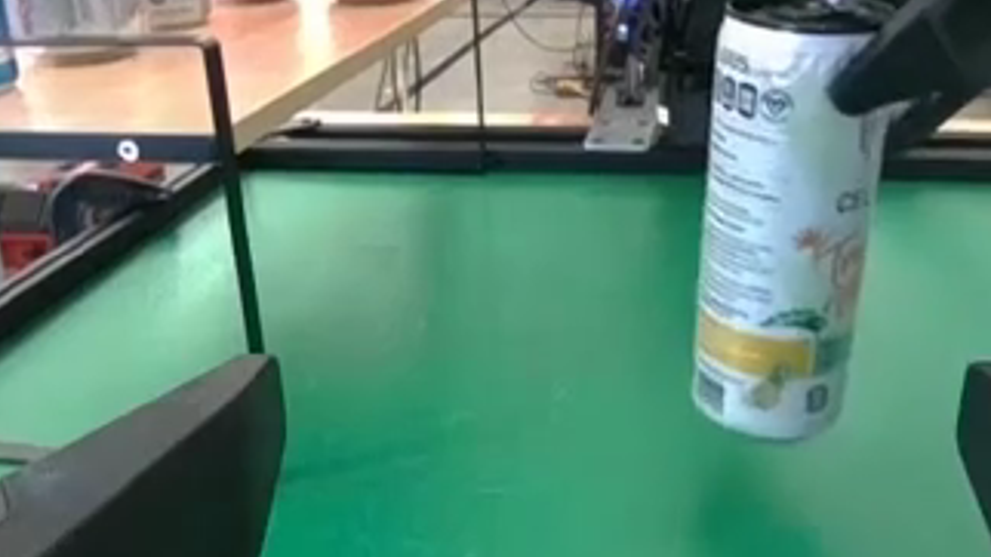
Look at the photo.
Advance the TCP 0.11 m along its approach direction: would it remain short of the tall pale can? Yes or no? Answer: yes
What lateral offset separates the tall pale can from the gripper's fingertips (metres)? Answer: 0.066 m to the right
